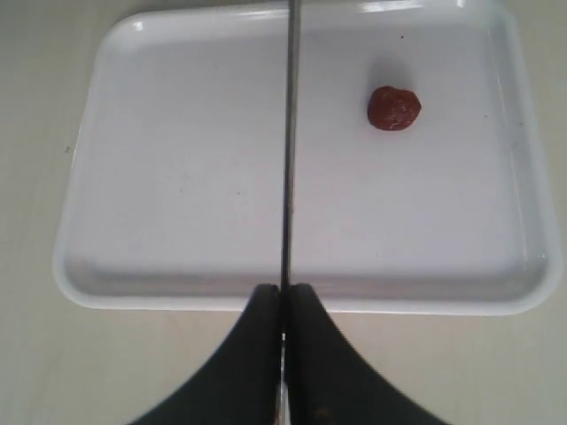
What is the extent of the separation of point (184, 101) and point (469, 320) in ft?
0.669

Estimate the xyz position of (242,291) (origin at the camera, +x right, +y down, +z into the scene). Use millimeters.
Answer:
(-21, 50, 227)

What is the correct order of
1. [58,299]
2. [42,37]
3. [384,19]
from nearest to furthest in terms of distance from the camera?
[58,299] < [384,19] < [42,37]

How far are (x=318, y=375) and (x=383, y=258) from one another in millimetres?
158

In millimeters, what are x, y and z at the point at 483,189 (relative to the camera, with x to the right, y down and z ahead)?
(105, -3, 231)

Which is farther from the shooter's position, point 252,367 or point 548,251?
point 548,251

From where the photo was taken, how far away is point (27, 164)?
28.0 cm

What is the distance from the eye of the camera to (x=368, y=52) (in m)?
0.271

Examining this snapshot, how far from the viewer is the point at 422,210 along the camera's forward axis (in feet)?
0.758

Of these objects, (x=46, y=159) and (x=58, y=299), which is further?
(x=46, y=159)

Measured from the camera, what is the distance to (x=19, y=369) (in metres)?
0.234

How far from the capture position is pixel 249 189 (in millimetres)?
250

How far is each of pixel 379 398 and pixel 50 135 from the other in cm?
28.2

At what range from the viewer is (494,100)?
0.812ft

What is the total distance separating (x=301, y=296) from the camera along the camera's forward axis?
107 mm

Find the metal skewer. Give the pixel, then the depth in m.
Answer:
(290, 133), 0.254 m

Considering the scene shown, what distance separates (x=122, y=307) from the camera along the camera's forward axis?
22.8 centimetres

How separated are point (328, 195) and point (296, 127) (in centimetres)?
4.7
